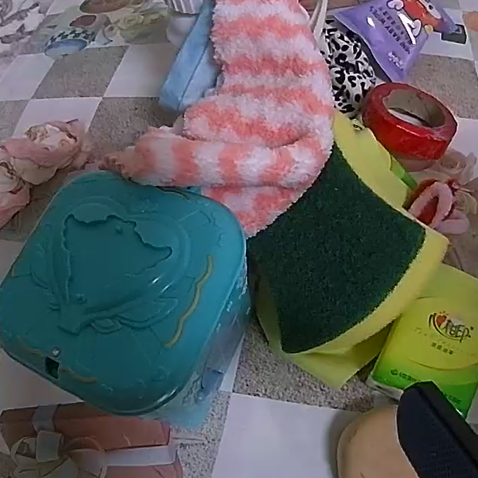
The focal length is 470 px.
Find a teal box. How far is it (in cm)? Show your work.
Position in the image: (120, 299)
Opposite edges: (81, 399), (177, 188)
Span in the image = sqrt((177 - 81)^2 + (399 - 188)^2) = 232 px
True span: about 7.9 cm
Distance = focal length * true span / span in the image = 470 * 7.9 / 232 = 16.0 cm
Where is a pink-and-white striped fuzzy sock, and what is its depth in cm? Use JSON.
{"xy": [228, 149], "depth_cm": 16.2}
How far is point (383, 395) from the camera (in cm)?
19.7
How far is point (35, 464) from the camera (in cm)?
21.5
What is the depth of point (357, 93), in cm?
25.4
